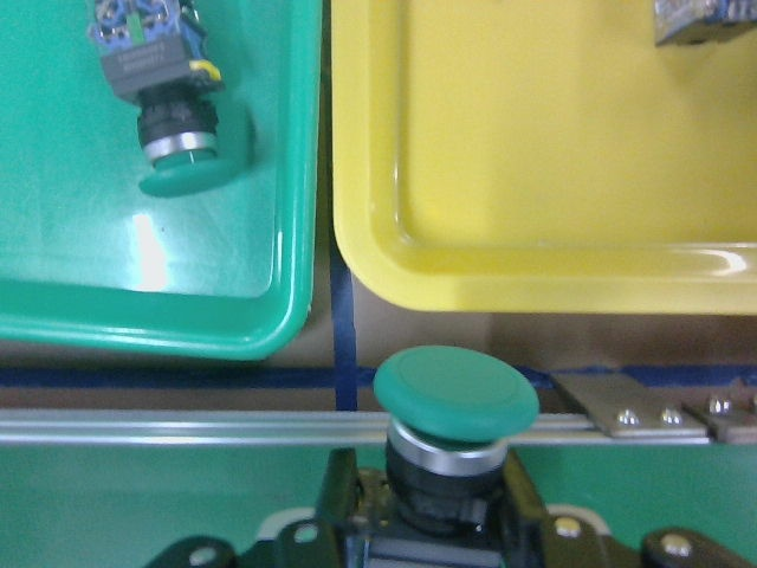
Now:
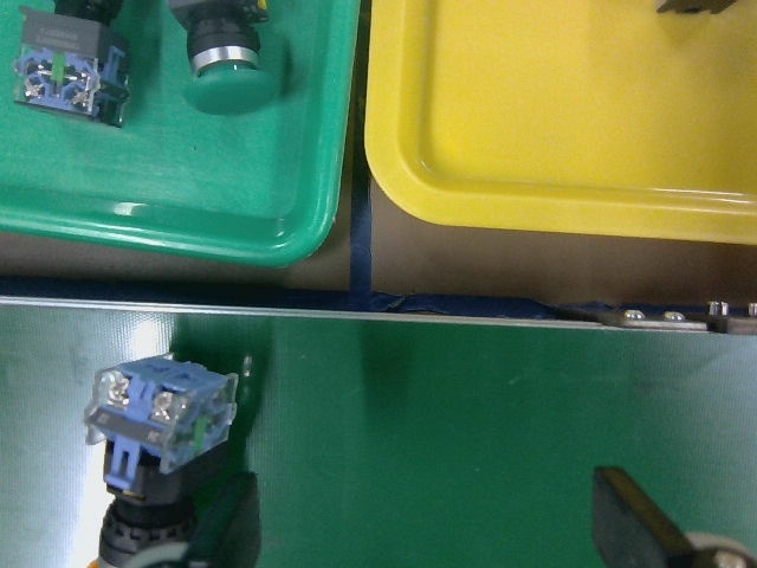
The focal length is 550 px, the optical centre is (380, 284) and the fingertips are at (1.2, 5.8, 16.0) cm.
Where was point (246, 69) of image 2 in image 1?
[204, 159]
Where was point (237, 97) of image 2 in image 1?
[199, 182]
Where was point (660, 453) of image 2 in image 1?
out of view
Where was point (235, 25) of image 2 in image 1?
[187, 109]
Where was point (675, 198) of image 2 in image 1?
[682, 258]
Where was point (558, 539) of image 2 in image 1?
out of view
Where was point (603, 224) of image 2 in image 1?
[600, 302]
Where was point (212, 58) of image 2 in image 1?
[165, 149]
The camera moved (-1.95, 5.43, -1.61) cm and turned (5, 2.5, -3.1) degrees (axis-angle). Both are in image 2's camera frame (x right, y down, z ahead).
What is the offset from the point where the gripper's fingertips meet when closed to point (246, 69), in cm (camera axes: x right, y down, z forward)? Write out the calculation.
Match in image 1: (204, 159)
Lens distortion: small
Corrected for the turn = (204, 159) rotated by (-5, -2.5, 3.1) degrees = (186, 197)
Parallax in y = 197 - 69 = 128 px
Pixels from centre = 197 - 284 = -87 px
Depth = (focal length × move down - pixels from centre × move ahead) / parallax = (550 × 5.43 - (-87) × (-1.61)) / 128 = (2986.5 - 140.07) / 128 = 2846.43 / 128 = 22.2 cm
Right of the camera = (x - centre x) × depth / focal length = (246 - 380) × 22.2 / 550 = -5.4 cm
Down from the camera = (y - centre y) × depth / focal length = (69 - 284) × 22.2 / 550 = -8.7 cm
From the fingertips = (right, down, depth) - fingertips = (-5.4, -8.7, 22.2) - (1.2, 5.8, 16.0) = (-6.6, -14.5, 6.2) cm
Would the fingertips close on that exact spot? no
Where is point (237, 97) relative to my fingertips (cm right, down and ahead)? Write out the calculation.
Match in image 1: (199, 182)
Lens distortion: small
Corrected for the turn = (199, 182) rotated by (-5, -2.5, 3.1) degrees = (179, 220)
Parallax in y = 220 - 97 = 123 px
Pixels from centre = 220 - 284 = -64 px
Depth = (focal length × move down - pixels from centre × move ahead) / parallax = (550 × 5.43 - (-64) × (-1.61)) / 123 = (2986.5 - 103.04) / 123 = 2883.46 / 123 = 23.4 cm
Right of the camera = (x - centre x) × depth / focal length = (237 - 380) × 23.4 / 550 = -6.1 cm
Down from the camera = (y - centre y) × depth / focal length = (97 - 284) × 23.4 / 550 = -8.0 cm
From the fingertips = (right, down, depth) - fingertips = (-6.1, -8.0, 23.4) - (1.2, 5.8, 16.0) = (-7.3, -13.8, 7.4) cm
Would the fingertips close on that exact spot? no
